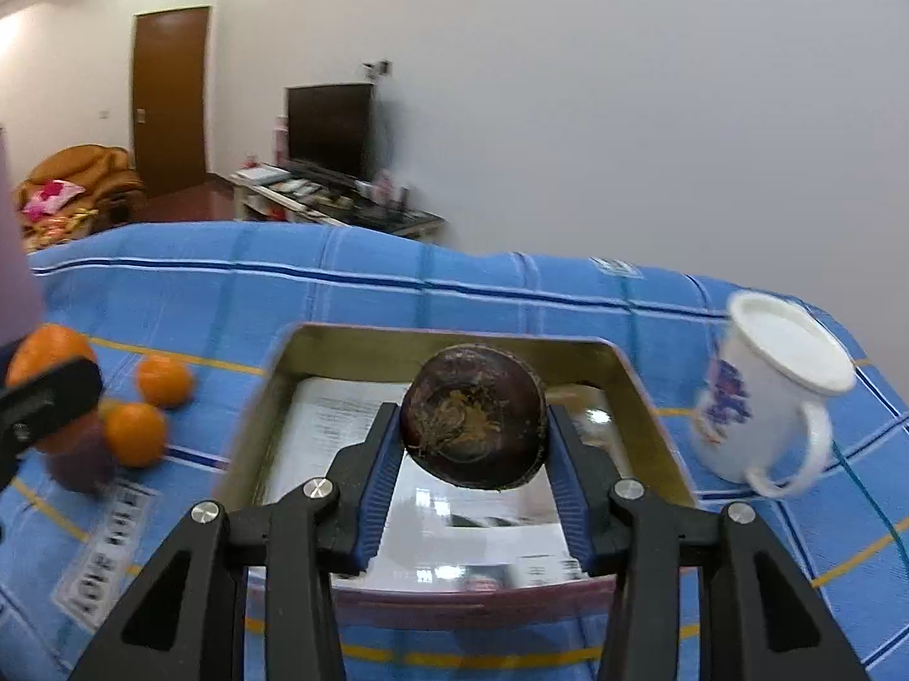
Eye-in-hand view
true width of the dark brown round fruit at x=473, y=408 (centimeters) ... 4.2
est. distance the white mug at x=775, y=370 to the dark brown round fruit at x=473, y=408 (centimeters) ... 16.5
